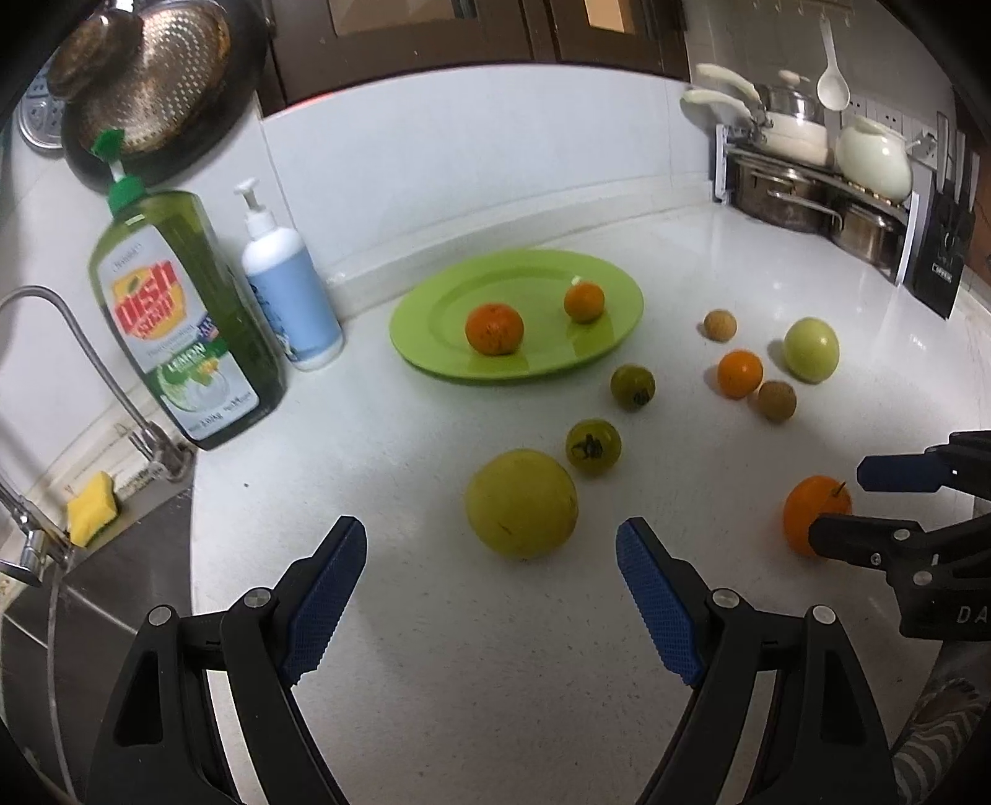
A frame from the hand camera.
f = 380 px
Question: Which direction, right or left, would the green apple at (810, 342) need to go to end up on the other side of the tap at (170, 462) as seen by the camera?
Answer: Left.

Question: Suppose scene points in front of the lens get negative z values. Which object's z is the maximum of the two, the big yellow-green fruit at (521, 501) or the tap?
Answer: The big yellow-green fruit.

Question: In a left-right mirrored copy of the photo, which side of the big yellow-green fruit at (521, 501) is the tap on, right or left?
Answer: Right.

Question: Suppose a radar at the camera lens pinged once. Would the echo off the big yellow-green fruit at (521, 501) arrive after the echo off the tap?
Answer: No.

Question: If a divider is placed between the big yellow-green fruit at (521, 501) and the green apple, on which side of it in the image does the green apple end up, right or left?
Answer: Right.

